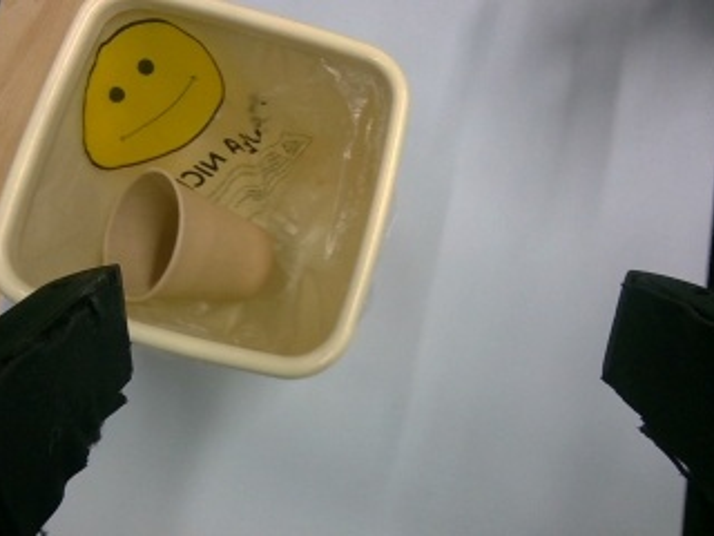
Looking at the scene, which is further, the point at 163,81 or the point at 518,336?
the point at 518,336

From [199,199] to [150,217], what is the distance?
1.49 inches

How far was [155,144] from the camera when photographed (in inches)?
10.63

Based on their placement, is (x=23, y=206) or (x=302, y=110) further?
(x=302, y=110)

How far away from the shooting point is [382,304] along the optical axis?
13.80 inches

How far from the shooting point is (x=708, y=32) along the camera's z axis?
41.9cm

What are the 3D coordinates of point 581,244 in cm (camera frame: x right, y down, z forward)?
(16.7, -1.8, 37.6)

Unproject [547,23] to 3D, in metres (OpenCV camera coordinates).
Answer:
(0.155, -0.200, 0.406)

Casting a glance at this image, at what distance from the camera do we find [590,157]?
388 millimetres

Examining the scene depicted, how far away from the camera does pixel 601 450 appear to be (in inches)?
13.78

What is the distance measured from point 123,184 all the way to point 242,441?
18.3cm

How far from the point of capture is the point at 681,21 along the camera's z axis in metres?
0.418

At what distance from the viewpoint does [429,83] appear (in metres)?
0.386

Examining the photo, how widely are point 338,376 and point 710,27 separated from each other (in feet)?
1.367

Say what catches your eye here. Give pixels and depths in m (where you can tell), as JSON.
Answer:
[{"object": "yellow smiley sticker", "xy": [150, 92], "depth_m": 0.252}, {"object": "clear liner", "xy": [324, 168]}, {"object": "paper cup", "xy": [186, 249], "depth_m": 0.241}]

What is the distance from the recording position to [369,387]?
33.9 cm

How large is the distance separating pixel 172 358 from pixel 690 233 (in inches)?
15.54

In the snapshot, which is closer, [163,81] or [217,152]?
[163,81]
